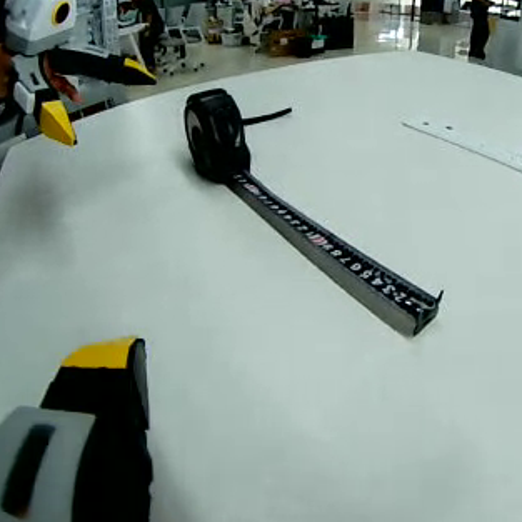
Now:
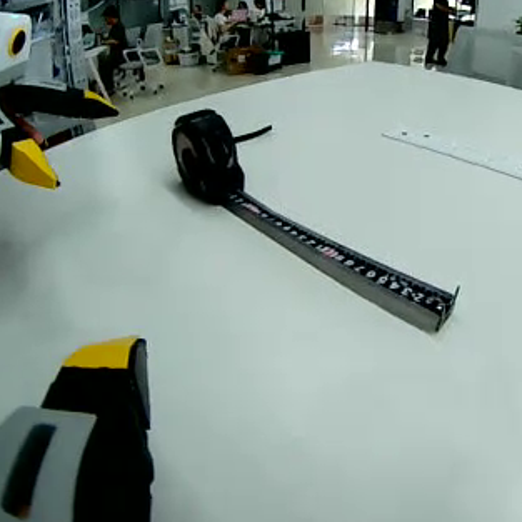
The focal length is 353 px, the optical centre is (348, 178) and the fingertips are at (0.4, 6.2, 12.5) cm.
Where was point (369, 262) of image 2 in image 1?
[356, 254]
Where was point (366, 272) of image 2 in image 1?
[351, 264]
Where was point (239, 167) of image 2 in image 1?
[246, 148]
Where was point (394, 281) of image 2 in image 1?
[378, 276]
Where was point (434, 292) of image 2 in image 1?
[417, 293]
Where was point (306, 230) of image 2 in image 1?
[300, 216]
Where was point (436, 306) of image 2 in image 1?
[415, 308]
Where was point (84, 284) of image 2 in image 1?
[90, 254]
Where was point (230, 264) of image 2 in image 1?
[222, 243]
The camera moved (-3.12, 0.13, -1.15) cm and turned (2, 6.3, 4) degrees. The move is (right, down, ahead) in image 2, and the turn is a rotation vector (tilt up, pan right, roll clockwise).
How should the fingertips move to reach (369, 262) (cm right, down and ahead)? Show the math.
In image 1: (356, 254)
Lens distortion: small
With the camera's turn undone = (356, 254) rotated by (-2, -6.3, -4) degrees = (323, 268)
Parallax in x = 323 − 369 = -46 px
Pixels from centre = 323 − 348 = -25 px
Depth = (focal length × move right − pixels from centre × move ahead) / parallax = (353 × (-3.12) − (-25) × (-1.15)) / (-46) = (-1101.36 − 28.75) / (-46) = -1130.11 / (-46) = 24.6 cm
Right of the camera ≈ 1.5 cm
Down from the camera ≈ 6.0 cm
From the fingertips = (right, down, depth) − fingertips = (1.5, 6.0, 24.6) − (0.4, 6.2, 12.5) = (1.1, -0.2, 12.1) cm
Would closing now pinch that exact spot? no
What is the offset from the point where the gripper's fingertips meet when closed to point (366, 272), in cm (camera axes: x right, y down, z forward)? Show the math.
In image 1: (351, 264)
Lens distortion: small
With the camera's turn undone = (351, 264) rotated by (-2, -6.3, -4) degrees = (318, 279)
Parallax in x = 318 − 366 = -48 px
Pixels from centre = 318 − 348 = -30 px
Depth = (focal length × move right − pixels from centre × move ahead) / parallax = (353 × (-3.12) − (-30) × (-1.15)) / (-48) = (-1101.36 − 34.5) / (-48) = -1135.86 / (-48) = 23.7 cm
Right of the camera ≈ 1.2 cm
Down from the camera ≈ 6.6 cm
From the fingertips = (right, down, depth) − fingertips = (1.2, 6.6, 23.7) − (0.4, 6.2, 12.5) = (0.8, 0.4, 11.2) cm
Would closing now pinch that exact spot? no
